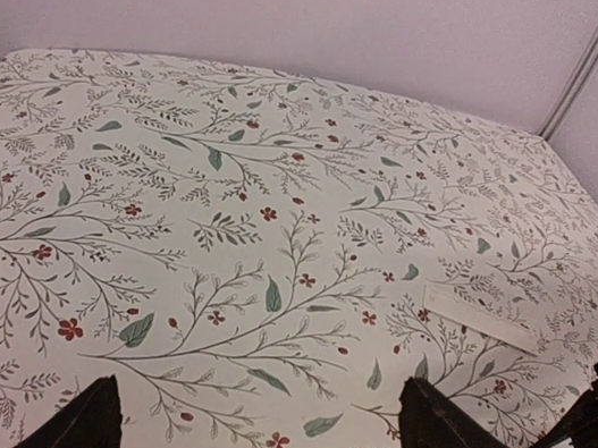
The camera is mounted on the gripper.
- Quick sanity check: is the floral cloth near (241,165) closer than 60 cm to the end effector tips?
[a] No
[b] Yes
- b
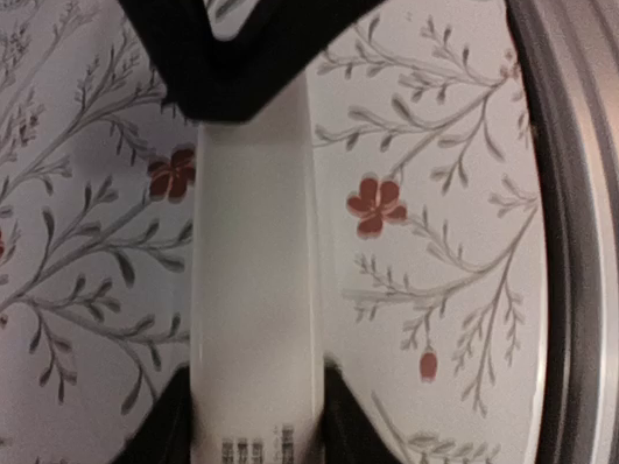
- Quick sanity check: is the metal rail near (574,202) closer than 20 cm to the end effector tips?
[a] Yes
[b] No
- a
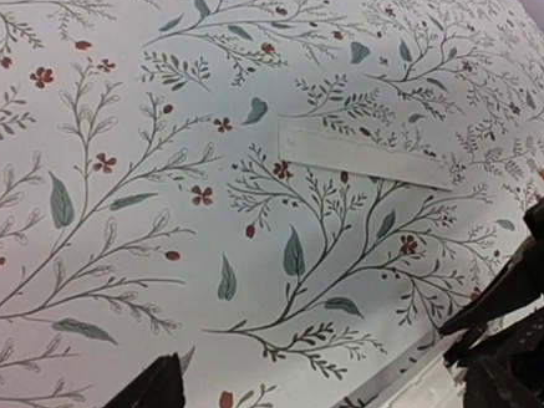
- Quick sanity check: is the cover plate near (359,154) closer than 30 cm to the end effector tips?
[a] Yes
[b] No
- a
